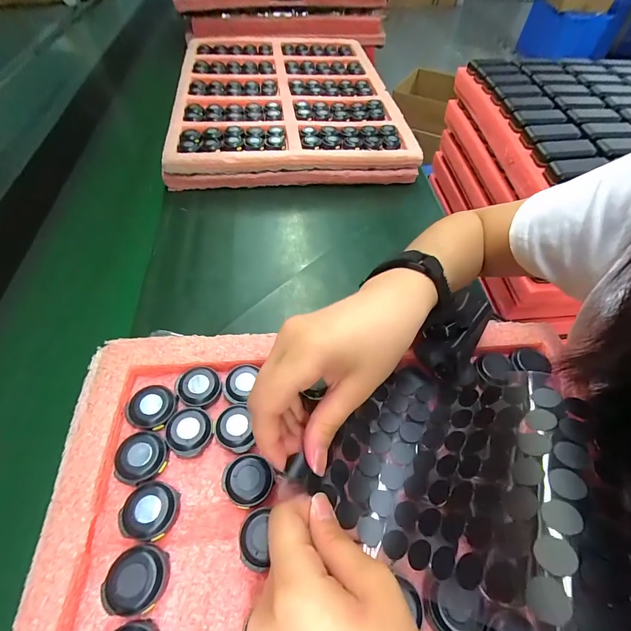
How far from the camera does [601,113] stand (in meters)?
0.591

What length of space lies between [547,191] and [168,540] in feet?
1.159

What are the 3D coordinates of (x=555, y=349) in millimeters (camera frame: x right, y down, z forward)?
(190, 27, 269)

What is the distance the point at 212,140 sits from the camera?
0.500 m

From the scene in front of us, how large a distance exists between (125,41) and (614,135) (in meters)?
1.051

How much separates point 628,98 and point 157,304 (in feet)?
2.888

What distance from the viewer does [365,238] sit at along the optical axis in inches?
18.14

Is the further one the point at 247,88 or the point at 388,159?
the point at 247,88

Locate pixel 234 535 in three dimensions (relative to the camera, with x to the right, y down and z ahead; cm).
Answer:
(-4.8, 13.0, 20.1)

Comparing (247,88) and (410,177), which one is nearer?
(410,177)

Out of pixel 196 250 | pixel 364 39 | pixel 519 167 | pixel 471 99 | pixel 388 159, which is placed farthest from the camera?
pixel 364 39

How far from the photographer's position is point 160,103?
2.969 feet

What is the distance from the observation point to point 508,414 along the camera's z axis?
0.188 meters

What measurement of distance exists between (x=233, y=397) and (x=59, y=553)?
4.63 inches

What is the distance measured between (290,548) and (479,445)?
114mm

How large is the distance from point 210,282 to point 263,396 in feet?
0.885

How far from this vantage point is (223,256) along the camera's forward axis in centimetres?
43.5

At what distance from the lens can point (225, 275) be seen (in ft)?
1.370

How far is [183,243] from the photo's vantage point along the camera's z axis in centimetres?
42.3

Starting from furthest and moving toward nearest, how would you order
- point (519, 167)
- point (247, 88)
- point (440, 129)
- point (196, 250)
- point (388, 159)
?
point (440, 129), point (247, 88), point (519, 167), point (388, 159), point (196, 250)

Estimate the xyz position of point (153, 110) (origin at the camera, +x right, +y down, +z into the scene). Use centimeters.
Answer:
(-45.1, -57.0, 94.3)

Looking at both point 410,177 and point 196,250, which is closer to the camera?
point 196,250

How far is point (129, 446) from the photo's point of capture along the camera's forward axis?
0.687ft
